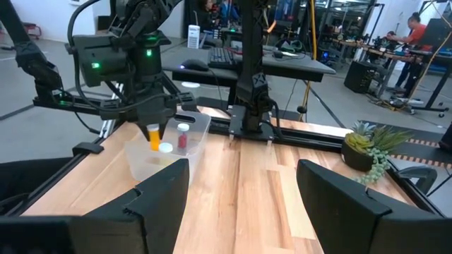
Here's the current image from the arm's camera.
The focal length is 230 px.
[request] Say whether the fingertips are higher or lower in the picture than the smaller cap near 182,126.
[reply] Lower
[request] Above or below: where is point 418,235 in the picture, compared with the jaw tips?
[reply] Below
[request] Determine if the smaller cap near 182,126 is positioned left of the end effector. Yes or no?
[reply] Yes
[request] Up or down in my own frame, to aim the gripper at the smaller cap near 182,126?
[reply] down
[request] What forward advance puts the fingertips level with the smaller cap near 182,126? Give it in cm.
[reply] 40.9
